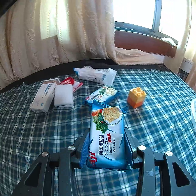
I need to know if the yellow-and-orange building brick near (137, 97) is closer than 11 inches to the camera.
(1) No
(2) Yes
2

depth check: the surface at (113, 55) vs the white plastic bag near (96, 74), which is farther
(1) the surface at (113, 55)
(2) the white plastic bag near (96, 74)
1

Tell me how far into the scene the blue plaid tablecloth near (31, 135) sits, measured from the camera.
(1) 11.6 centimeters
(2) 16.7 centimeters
2

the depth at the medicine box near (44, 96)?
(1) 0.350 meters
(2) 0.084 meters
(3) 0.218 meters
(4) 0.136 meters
3

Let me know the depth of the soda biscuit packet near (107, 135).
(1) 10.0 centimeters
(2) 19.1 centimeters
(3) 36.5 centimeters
1

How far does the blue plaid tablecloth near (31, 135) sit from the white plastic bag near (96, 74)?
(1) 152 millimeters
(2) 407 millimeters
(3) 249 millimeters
3

